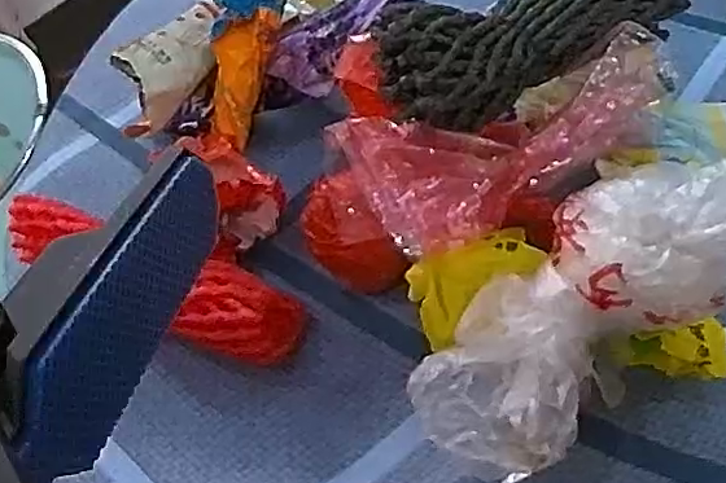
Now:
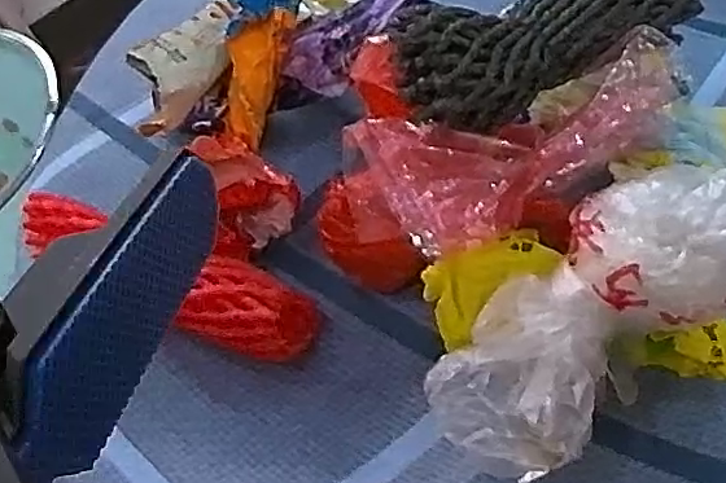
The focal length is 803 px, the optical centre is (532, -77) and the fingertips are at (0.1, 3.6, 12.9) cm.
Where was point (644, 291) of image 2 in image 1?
[627, 290]
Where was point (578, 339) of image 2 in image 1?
[562, 340]
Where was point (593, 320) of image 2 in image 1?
[576, 320]
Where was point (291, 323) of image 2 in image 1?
[275, 324]
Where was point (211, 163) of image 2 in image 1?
[208, 163]
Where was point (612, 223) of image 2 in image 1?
[595, 222]
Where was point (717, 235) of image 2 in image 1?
[701, 233]
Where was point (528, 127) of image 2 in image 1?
[513, 125]
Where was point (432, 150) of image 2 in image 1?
[414, 149]
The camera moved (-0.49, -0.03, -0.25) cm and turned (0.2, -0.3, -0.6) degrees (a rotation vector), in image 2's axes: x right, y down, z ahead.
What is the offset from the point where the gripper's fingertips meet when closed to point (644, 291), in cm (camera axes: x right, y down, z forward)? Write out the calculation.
Same point in image 1: (627, 290)
Lens distortion: too large to triangulate
Depth by eye ≈ 19.7 cm
Right of the camera ≈ 3.0 cm
Down from the camera ≈ 9.8 cm
Offset = (right, down, depth) - fingertips = (3.0, 9.8, 19.7) - (0.1, 3.6, 12.9) = (2.9, 6.2, 6.8) cm
Would closing now pinch that exact spot? no
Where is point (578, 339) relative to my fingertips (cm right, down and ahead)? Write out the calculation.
Same point in image 1: (562, 340)
Lens distortion: too large to triangulate
Depth by eye ≈ 20.0 cm
Right of the camera ≈ 1.3 cm
Down from the camera ≈ 11.5 cm
Offset = (right, down, depth) - fingertips = (1.3, 11.5, 20.0) - (0.1, 3.6, 12.9) = (1.2, 7.9, 7.1) cm
Would closing now pinch that exact spot? no
